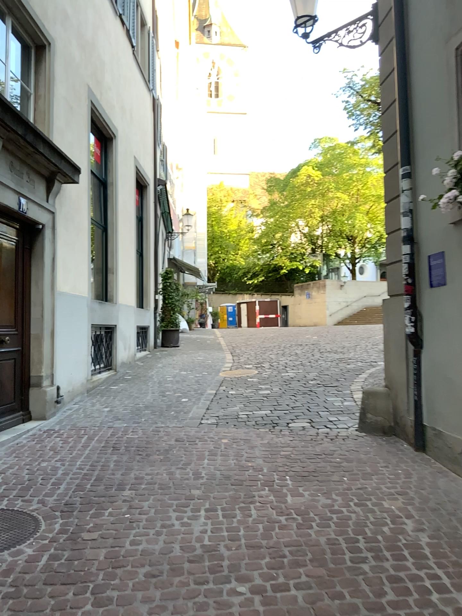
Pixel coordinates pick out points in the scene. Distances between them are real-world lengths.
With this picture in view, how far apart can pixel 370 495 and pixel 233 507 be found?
98 cm

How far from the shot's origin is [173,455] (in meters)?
4.61

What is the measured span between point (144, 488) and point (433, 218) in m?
3.22

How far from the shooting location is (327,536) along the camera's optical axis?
9.88ft

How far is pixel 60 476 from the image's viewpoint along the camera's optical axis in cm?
411

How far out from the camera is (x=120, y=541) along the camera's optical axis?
3029mm

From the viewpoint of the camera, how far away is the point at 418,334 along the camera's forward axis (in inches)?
184

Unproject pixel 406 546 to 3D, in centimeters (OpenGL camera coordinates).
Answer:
(99, -137, -287)

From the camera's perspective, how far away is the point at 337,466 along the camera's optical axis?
13.8 ft

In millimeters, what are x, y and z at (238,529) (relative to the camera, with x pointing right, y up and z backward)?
(50, -1398, -3135)

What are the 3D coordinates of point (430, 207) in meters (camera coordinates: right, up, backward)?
(1.73, 0.81, -4.40)

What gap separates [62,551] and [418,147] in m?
4.12

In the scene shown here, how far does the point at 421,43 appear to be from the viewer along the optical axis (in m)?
4.29

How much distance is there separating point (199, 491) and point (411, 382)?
2.24 m

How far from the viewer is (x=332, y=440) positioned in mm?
4992

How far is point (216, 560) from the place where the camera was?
2783 mm
